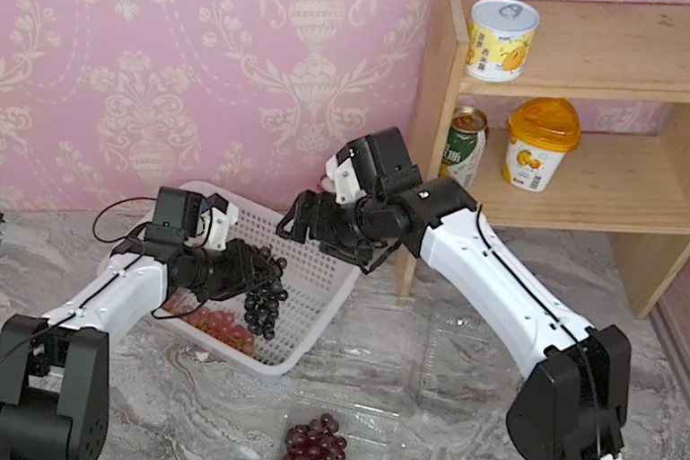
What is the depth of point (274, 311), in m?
0.983
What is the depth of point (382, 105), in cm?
107.5
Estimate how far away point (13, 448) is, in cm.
57.7
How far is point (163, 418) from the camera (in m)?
0.973
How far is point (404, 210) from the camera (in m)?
0.699
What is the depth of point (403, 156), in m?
0.750
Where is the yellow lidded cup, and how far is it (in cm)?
(541, 131), 89.6 cm
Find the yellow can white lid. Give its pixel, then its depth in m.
(501, 37), 0.732 m
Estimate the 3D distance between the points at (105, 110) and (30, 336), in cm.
61.6
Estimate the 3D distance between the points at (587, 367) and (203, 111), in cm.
71.2
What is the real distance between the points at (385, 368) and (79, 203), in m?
0.641
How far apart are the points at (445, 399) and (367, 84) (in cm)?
49.7
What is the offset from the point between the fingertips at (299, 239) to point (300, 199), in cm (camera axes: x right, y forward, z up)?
-0.2, -8.5, 4.6
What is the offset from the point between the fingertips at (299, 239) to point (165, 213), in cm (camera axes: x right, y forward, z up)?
-17.0, -10.7, 2.6
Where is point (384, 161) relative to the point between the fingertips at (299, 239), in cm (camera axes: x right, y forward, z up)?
8.8, -19.2, 7.6
